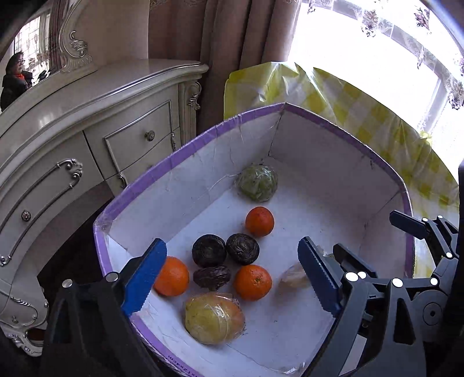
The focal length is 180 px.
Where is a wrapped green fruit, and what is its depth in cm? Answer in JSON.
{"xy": [257, 182], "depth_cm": 25.6}
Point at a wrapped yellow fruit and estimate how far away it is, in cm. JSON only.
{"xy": [213, 317], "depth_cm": 13.2}
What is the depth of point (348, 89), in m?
0.394
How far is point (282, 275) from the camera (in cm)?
20.8
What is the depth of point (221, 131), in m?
0.194
